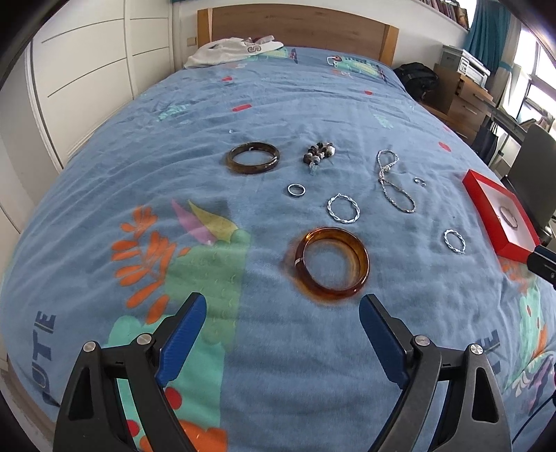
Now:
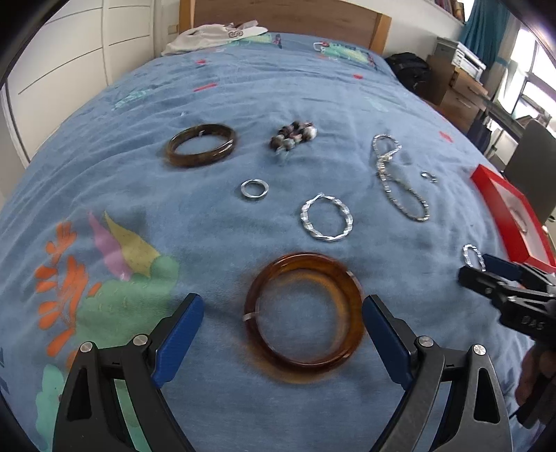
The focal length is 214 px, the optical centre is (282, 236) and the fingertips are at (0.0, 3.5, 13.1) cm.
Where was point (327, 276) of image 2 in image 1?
[344, 243]
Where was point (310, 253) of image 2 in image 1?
[334, 228]
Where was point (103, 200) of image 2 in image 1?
[183, 193]
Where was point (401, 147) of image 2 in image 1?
[399, 159]
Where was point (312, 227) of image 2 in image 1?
[334, 214]
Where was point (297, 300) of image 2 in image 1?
[326, 255]
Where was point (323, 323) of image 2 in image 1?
[342, 270]
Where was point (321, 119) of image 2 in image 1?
[338, 139]
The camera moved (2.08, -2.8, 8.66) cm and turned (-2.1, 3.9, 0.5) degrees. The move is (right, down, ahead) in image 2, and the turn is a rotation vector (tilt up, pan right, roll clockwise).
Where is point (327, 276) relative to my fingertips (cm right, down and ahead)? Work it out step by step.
Same point in image 1: (344, 243)
Lens distortion: small
Without the rotation = (344, 243) rotated by (2.1, -3.9, -0.5) degrees = (328, 235)
Disparity in y = 235 - 276 = -41 px
Pixels from centre = 235 - 236 = -1 px
Depth = (focal length * move down - pixels from centre * move ahead) / disparity = (214 * (-2.8) - (-1) * 8.66) / (-41) = (-599.2 - (-8.66)) / (-41) = -590.54 / (-41) = 14.4 cm
Right of the camera = (x - centre x) * depth / focal length = (327 - 282) * 14.4 / 214 = 3.0 cm
Down from the camera = (y - centre y) * depth / focal length = (276 - 236) * 14.4 / 214 = 2.7 cm
From the fingertips = (right, down, depth) - fingertips = (3.0, 2.7, 14.4) - (0.0, 3.5, 13.1) = (3.0, -0.8, 1.3) cm
Between the fingers? maybe
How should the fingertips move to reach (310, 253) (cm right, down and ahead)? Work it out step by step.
Same point in image 1: (334, 228)
Lens distortion: small
Without the rotation = (334, 228) rotated by (2.1, -3.9, -0.5) degrees = (319, 220)
Disparity in y = 220 - 253 = -33 px
Pixels from centre = 220 - 236 = -16 px
Depth = (focal length * move down - pixels from centre * move ahead) / disparity = (214 * (-2.8) - (-16) * 8.66) / (-33) = (-599.2 - (-138.56)) / (-33) = -460.64 / (-33) = 14.0 cm
Right of the camera = (x - centre x) * depth / focal length = (310 - 282) * 14.0 / 214 = 1.8 cm
Down from the camera = (y - centre y) * depth / focal length = (253 - 236) * 14.0 / 214 = 1.1 cm
From the fingertips = (right, down, depth) - fingertips = (1.8, 1.1, 14.0) - (0.0, 3.5, 13.1) = (1.8, -2.4, 0.9) cm
Between the fingers? no
